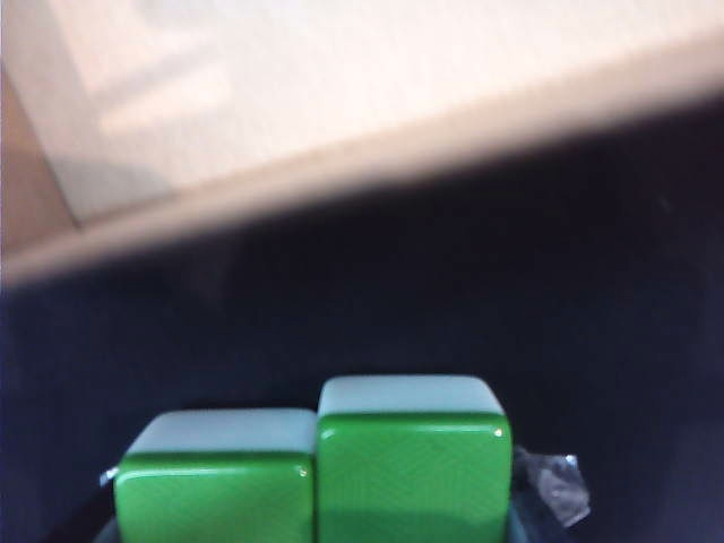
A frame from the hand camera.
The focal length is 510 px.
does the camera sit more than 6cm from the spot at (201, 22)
yes
